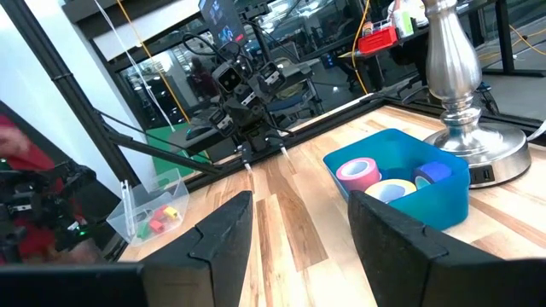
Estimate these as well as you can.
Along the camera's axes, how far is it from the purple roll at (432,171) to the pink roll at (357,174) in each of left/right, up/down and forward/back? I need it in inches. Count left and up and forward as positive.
3.6, -0.1, 0.4
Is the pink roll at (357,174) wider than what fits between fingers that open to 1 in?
yes
